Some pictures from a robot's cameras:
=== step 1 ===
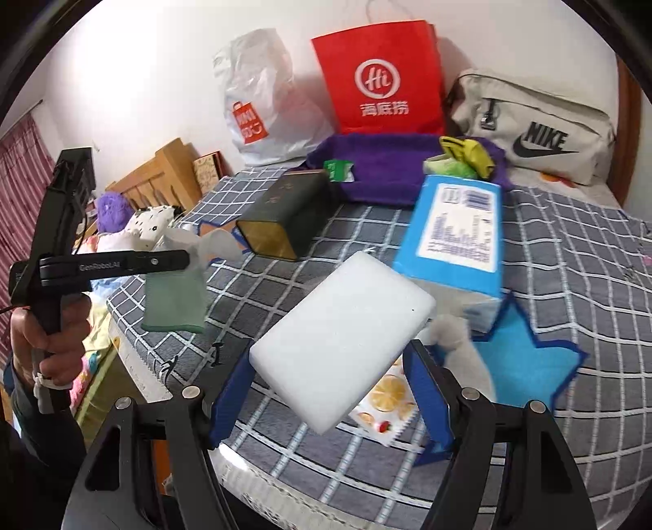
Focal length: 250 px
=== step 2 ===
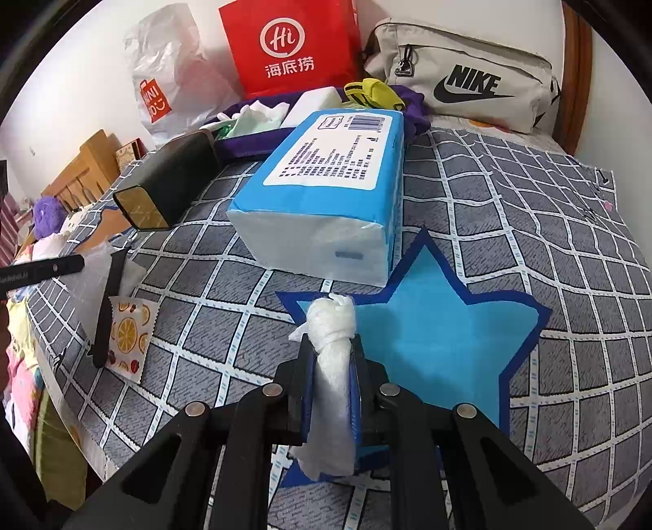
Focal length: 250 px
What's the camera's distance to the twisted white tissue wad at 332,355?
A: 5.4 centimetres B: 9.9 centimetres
B
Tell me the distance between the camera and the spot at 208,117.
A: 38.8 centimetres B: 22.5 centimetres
A
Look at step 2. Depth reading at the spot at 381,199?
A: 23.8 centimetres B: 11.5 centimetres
B
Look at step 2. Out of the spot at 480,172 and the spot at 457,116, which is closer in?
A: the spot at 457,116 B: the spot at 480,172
B
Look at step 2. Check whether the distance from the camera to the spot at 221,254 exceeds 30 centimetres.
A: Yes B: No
B
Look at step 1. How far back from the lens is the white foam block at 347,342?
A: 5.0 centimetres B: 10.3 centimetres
B
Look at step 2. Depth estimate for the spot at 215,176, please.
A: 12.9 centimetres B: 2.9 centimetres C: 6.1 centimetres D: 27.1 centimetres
D
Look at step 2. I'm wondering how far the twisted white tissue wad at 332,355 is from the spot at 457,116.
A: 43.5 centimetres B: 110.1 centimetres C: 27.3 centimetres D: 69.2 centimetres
A
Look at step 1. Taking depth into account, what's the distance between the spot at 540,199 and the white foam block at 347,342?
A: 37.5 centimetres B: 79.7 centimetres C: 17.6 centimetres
A
